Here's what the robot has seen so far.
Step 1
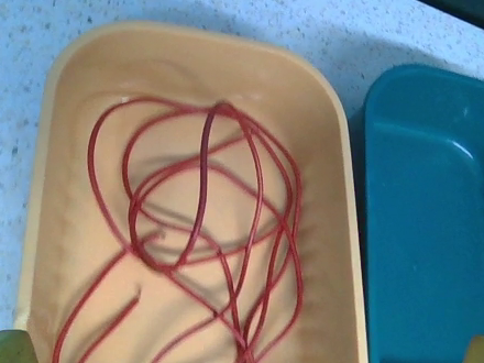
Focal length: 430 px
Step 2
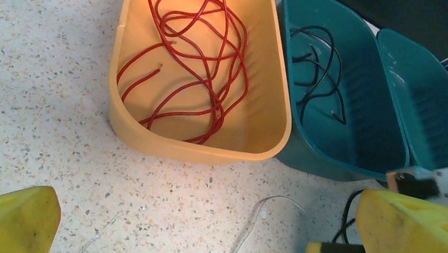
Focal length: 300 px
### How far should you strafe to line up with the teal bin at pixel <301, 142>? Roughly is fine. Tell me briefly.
I'd say 9 centimetres to the right.

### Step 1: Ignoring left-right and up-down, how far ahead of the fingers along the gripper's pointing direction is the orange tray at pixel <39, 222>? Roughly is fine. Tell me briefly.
Around 9 centimetres forward.

